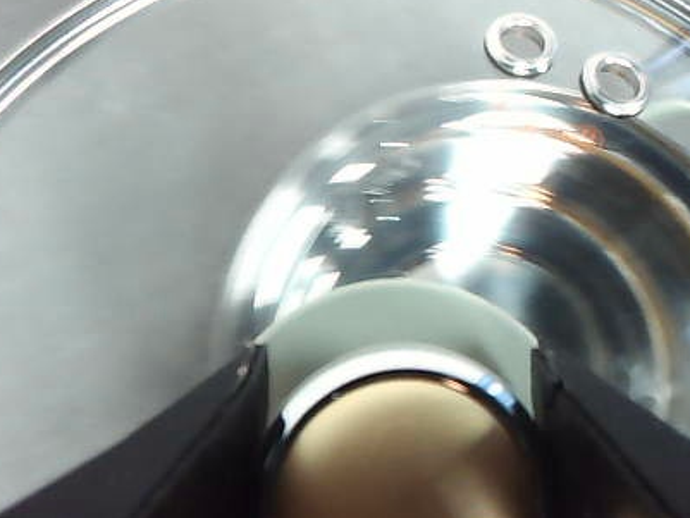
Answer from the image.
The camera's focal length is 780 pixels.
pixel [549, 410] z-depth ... 11 centimeters.
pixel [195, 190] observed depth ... 49 centimeters.
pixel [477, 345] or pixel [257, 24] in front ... Pixel [477, 345].
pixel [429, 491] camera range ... 10 centimeters.
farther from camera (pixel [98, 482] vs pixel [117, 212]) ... Pixel [117, 212].
